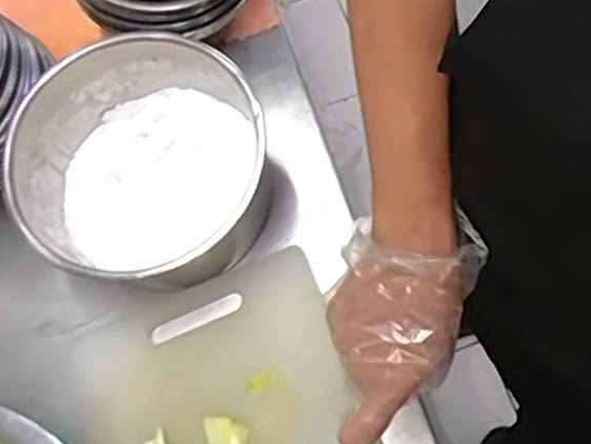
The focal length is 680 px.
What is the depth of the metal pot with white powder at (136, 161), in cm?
57.2
